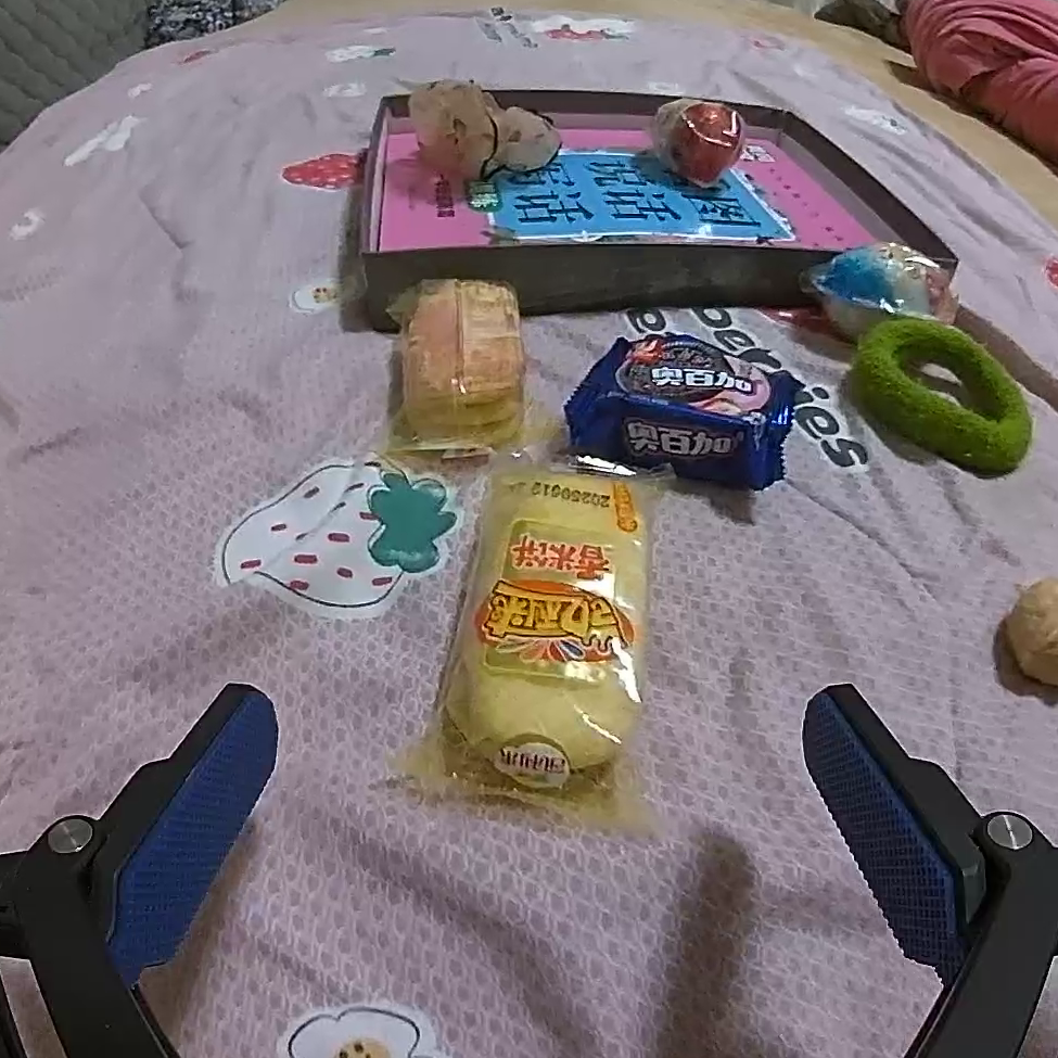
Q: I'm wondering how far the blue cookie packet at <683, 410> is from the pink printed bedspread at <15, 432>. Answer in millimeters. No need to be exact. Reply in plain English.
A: The direct distance between the pink printed bedspread and the blue cookie packet at <683, 410> works out to 252 millimeters.
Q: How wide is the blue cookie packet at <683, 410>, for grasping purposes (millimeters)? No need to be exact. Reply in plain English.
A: The physical width of the blue cookie packet at <683, 410> comes out to 71 millimeters.
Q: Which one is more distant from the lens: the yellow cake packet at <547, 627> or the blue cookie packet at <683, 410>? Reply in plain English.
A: Between the yellow cake packet at <547, 627> and the blue cookie packet at <683, 410>, the one lying at greater depth is the blue cookie packet.
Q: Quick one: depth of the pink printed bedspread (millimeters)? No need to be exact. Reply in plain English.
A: Looking through the camera, the pink printed bedspread is about 204 millimeters away.
